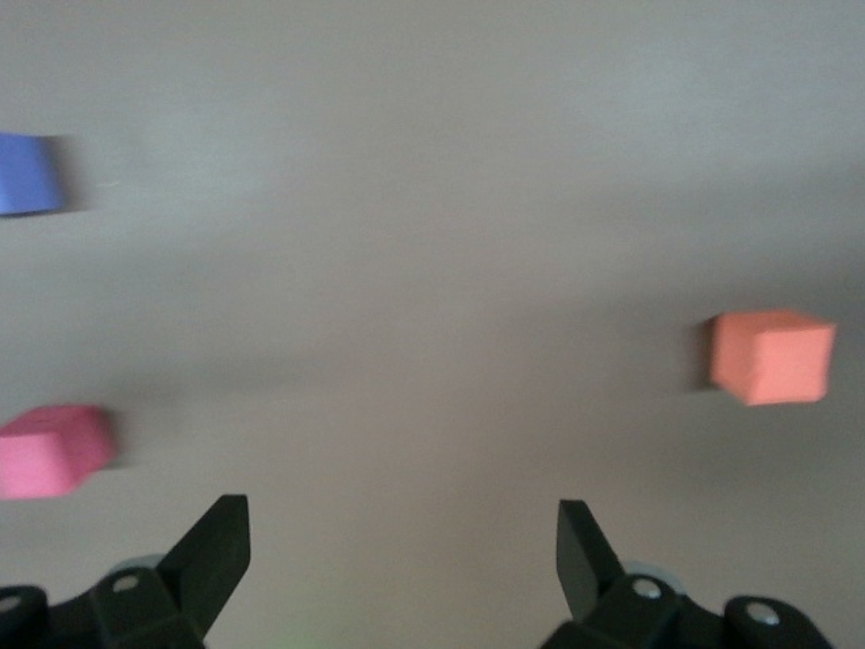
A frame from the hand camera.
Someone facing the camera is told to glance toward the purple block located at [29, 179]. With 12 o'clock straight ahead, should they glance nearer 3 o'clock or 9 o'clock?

3 o'clock

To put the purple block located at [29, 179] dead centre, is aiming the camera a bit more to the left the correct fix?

yes

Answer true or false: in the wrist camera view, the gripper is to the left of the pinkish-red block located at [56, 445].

false

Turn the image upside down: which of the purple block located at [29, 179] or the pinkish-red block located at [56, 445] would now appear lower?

the purple block

